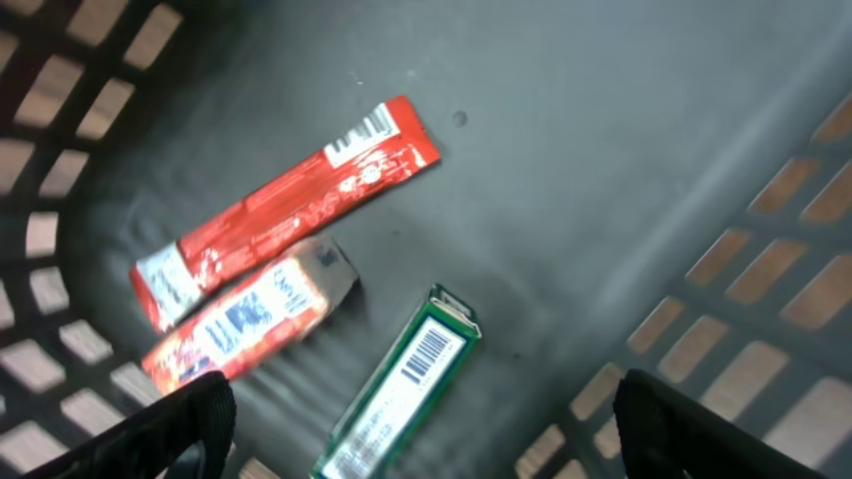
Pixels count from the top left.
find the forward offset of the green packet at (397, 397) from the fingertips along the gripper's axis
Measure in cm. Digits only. 5.9
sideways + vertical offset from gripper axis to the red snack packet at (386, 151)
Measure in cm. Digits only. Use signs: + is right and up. -1.8, 2.3
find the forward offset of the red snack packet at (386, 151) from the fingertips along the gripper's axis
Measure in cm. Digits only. 12.1
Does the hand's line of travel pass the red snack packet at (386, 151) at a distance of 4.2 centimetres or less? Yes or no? Yes
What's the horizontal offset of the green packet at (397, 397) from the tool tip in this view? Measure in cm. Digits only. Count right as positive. -1.1
